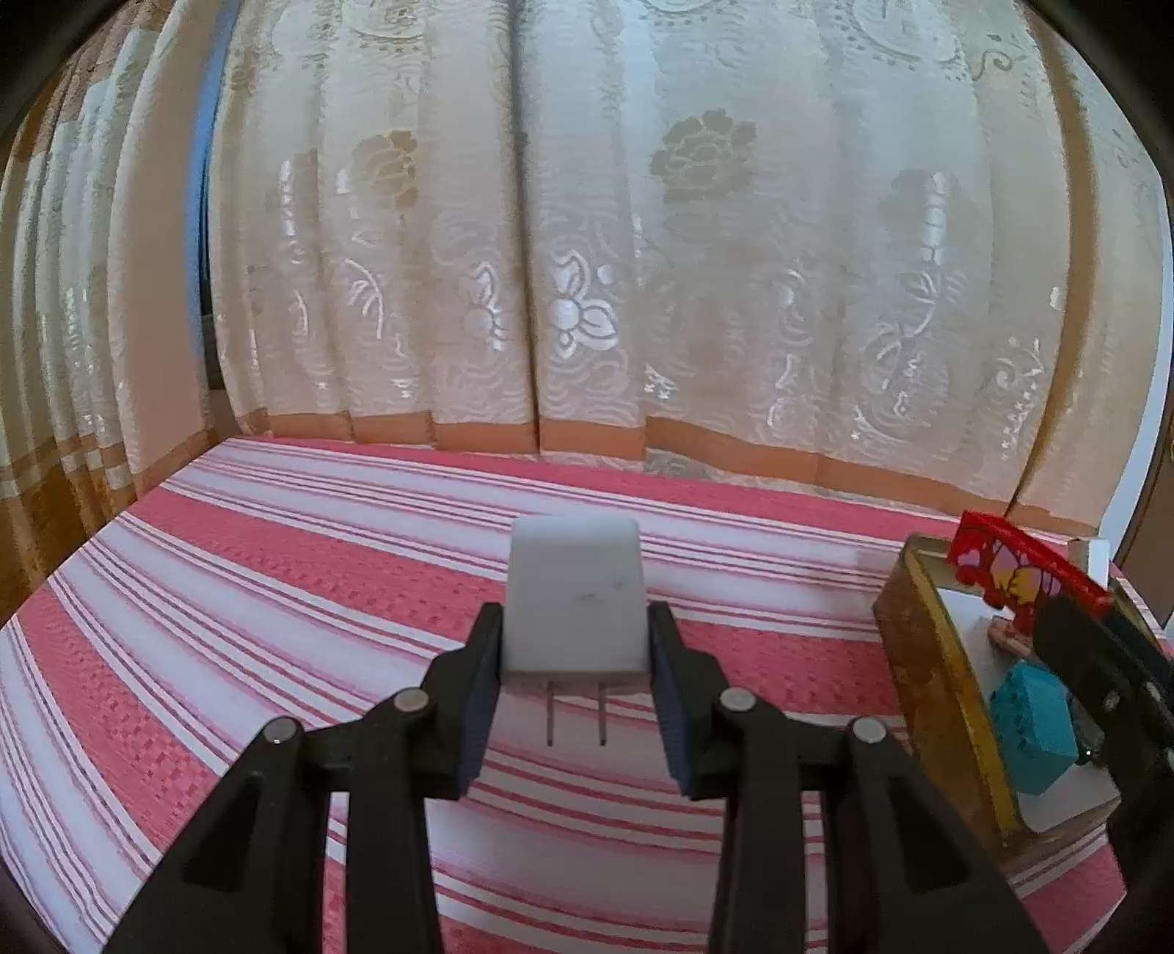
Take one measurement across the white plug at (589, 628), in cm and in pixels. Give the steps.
Actual span ≈ 3.5 cm
Edges: (502, 628), (648, 628)
Span in the image = 648 − 502 = 146 px
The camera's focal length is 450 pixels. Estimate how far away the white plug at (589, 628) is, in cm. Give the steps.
Distance = focal length × actual span / span in the image = 450 × 3.5 / 146 = 10.8 cm
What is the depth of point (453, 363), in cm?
34.7
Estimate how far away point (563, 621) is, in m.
0.106
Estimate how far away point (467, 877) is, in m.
0.108
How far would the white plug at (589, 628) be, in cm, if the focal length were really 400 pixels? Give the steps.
Distance = focal length × actual span / span in the image = 400 × 3.5 / 146 = 9.6 cm
